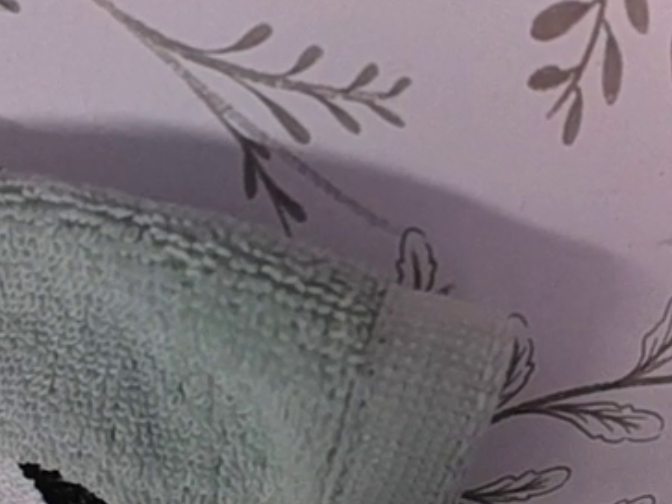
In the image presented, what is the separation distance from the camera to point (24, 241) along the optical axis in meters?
0.074

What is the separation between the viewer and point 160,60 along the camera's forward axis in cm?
7.4

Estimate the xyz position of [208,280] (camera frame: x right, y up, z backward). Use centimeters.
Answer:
(-1.5, -0.3, -7.2)

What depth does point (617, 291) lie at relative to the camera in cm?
7.5

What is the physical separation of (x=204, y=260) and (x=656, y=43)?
0.060 m

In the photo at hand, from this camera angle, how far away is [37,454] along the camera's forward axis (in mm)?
83

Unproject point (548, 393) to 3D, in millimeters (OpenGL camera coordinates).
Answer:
(28, -19, -79)

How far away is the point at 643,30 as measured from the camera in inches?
2.62

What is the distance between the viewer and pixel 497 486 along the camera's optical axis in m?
0.084

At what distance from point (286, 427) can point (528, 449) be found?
0.111ft

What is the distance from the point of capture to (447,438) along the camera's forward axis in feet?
0.243

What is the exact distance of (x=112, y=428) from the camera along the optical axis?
80mm

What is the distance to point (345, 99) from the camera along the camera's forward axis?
7.3 centimetres

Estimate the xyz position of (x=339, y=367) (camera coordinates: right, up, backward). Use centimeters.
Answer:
(0.0, -1.3, -7.2)

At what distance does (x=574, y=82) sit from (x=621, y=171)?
12mm

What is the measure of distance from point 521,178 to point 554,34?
0.059 feet

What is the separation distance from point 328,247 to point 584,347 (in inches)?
1.40
